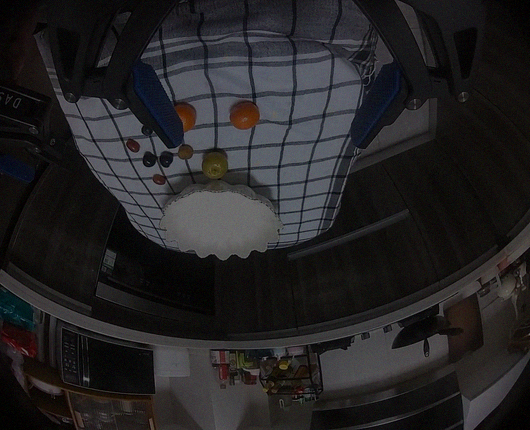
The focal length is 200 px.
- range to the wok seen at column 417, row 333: 56 centimetres
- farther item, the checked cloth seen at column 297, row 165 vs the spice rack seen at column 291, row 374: the spice rack
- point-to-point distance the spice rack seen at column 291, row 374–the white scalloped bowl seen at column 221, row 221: 108 centimetres
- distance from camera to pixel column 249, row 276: 95 centimetres
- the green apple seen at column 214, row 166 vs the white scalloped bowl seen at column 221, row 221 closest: the green apple
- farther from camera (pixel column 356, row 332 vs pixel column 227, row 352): pixel column 227, row 352
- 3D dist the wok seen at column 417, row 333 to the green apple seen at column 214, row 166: 99 centimetres
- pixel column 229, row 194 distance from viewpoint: 45 centimetres
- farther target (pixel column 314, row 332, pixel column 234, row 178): pixel column 314, row 332
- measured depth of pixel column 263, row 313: 81 centimetres
